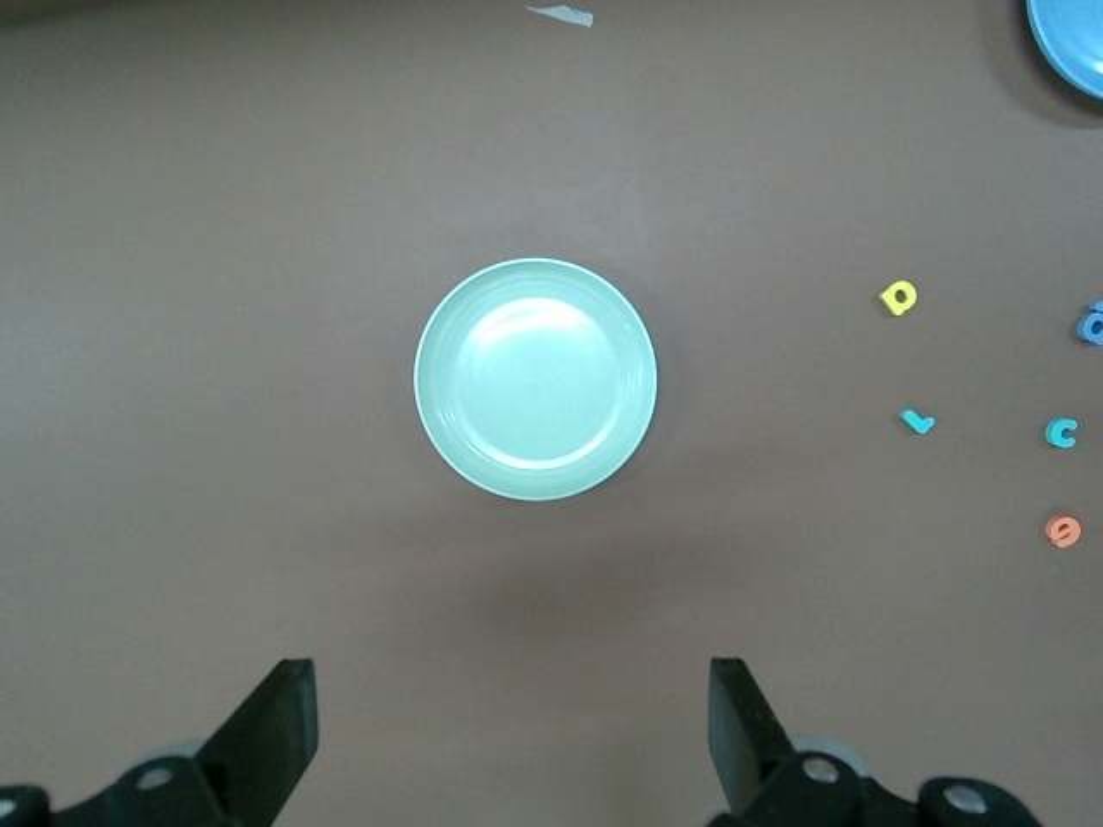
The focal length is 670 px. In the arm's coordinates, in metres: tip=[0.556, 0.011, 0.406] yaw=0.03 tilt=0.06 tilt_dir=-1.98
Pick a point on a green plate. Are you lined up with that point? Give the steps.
Green plate: at (535, 369)
Where the gripper would land: (556, 428)
Error right in the picture: about -0.017 m
Error up in the picture: about 0.050 m
Picture right, in the arm's axes = (cos(yaw), sin(yaw)) = (cos(0.03), sin(0.03)) = (1.000, 0.030)
Picture up, in the arm's axes = (-sin(yaw), cos(yaw)) = (-0.030, 1.000)
Move = error right * picture right + error up * picture up = -0.017 * (1.000, 0.030) + 0.050 * (-0.030, 1.000) = (-0.019, 0.049) m
Goal = tip + move = (0.556, 0.011) + (-0.019, 0.049) = (0.537, 0.060) m
Distance to move = sqrt((-0.019)^2 + 0.049^2) = 0.053 m
Lined up (within 0.02 m)? 0.053 >= 0.02, so no
